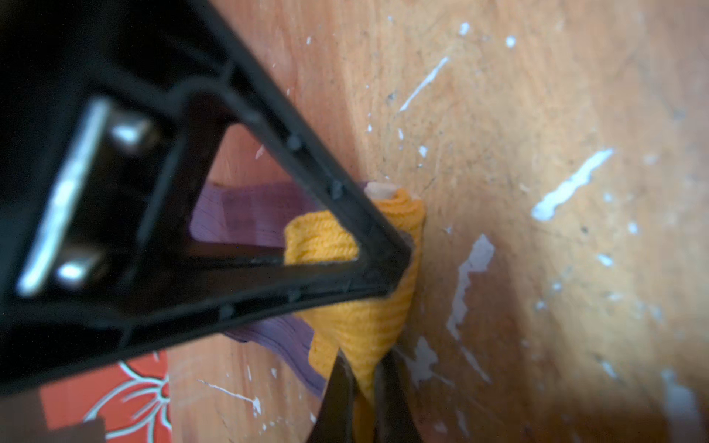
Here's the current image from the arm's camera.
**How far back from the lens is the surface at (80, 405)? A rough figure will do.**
37 cm.

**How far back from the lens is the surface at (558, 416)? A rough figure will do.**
6 cm.

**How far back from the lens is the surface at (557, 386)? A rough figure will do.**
6 cm.

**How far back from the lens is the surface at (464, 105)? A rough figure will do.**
7 cm.

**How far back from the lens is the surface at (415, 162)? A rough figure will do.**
9 cm.

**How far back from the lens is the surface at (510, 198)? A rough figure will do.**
7 cm.

